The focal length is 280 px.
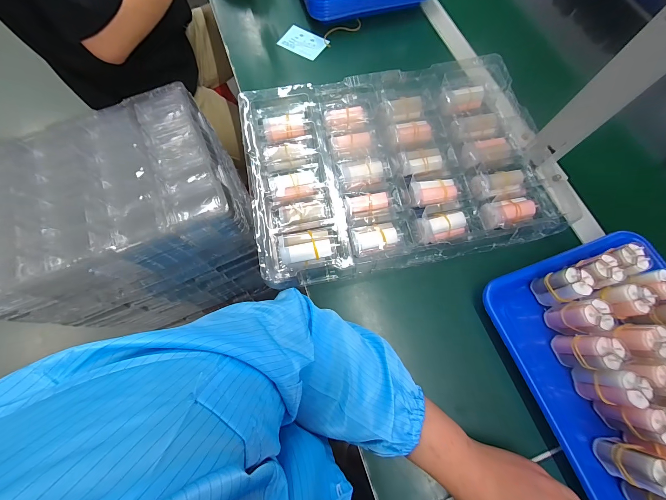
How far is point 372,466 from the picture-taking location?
32.1 centimetres

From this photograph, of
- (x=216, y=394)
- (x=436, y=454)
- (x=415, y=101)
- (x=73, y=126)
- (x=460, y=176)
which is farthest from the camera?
(x=73, y=126)

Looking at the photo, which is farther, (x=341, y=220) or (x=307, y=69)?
(x=307, y=69)

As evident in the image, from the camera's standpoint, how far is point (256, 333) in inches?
8.88

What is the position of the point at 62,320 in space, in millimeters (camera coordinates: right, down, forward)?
(-490, 128, 508)

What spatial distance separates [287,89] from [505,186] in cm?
35.1

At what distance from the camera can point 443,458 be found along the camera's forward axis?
0.270 metres

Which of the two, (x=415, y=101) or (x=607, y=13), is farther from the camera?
(x=607, y=13)

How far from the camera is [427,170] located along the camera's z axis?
40.2 cm

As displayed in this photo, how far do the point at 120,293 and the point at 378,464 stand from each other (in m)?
0.508

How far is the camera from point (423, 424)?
0.283 metres

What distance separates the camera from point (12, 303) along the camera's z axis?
42.5cm

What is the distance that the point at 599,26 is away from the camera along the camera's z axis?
0.648 m

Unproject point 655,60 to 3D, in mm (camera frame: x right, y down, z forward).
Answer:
(325, -191, 282)

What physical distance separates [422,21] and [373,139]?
34.5cm

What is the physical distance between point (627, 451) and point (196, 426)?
0.423 meters

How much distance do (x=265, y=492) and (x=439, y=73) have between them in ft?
1.724

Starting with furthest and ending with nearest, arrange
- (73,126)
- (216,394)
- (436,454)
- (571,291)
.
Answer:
(73,126) > (571,291) > (436,454) > (216,394)

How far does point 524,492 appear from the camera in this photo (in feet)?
0.829

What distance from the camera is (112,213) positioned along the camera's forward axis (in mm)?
464

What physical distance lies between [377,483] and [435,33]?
0.743m

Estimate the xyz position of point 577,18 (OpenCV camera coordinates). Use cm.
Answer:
(60.2, -57.0, 69.1)
